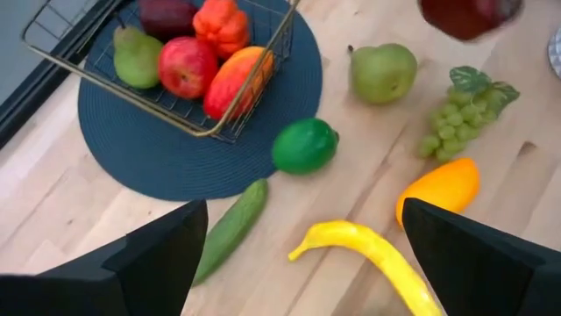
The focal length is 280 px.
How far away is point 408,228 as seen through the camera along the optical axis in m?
0.105

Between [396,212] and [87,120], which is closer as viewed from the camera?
[396,212]

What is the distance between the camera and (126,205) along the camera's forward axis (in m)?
0.397

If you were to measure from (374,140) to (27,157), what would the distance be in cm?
51.8

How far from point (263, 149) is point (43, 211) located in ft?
1.084

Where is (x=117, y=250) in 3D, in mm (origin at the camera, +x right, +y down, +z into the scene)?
(-38, 21, 65)

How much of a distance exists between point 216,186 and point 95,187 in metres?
0.179

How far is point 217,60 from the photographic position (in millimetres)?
408

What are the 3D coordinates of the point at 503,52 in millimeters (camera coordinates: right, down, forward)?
(319, -157, 406)

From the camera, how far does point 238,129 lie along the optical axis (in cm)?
40.4

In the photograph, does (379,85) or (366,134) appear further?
(366,134)

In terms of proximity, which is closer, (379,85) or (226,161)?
(379,85)

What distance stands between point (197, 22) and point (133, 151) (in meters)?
0.205

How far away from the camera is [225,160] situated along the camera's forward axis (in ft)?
1.310

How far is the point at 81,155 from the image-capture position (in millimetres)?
421

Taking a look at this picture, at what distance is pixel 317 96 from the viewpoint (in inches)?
16.20

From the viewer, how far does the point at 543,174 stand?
0.362m
